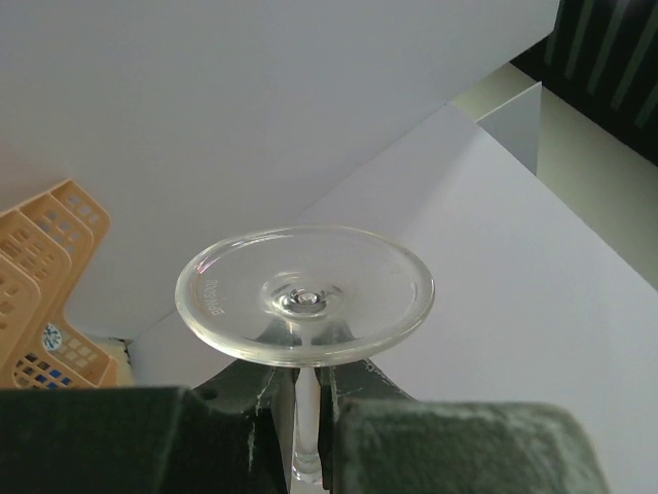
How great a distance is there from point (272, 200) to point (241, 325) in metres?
0.753

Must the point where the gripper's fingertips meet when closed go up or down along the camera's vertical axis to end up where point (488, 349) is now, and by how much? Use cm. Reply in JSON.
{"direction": "down", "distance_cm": 14.6}

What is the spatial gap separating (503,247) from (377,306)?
2.315 ft

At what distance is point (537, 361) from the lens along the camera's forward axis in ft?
2.172

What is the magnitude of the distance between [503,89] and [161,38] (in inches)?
93.41

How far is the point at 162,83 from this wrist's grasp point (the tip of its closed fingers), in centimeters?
52.6

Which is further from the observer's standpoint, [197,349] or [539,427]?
[197,349]

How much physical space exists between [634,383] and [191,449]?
77.7 cm

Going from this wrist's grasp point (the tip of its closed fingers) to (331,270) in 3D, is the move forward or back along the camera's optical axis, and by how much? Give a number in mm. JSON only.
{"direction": "back", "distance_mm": 29}

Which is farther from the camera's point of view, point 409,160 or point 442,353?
point 409,160

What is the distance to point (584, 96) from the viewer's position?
2.141 m

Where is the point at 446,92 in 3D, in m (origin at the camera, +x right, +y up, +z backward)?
(0.244, 0.343, -0.864)

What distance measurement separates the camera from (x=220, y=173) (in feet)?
2.340

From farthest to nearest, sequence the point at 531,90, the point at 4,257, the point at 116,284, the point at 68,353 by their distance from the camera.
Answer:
the point at 531,90 > the point at 116,284 > the point at 68,353 > the point at 4,257

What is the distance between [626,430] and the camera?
598mm

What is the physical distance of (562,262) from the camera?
701mm

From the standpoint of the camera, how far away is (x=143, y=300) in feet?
2.798

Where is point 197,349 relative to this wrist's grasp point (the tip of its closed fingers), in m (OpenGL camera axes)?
(-0.289, -0.190, -0.720)

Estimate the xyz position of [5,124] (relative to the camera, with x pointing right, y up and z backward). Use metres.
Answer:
(-0.405, 0.156, -0.487)

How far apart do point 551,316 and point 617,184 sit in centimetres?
172.1

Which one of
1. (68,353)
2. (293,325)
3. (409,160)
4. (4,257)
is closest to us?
(293,325)

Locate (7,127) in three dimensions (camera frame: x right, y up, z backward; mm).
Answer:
(-405, 153, -490)

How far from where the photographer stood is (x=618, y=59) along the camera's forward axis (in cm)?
186.6

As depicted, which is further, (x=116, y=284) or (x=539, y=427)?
(x=116, y=284)

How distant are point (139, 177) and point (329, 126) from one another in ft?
1.146

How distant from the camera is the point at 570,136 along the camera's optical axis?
2.142 metres

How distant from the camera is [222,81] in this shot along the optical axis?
0.590 m
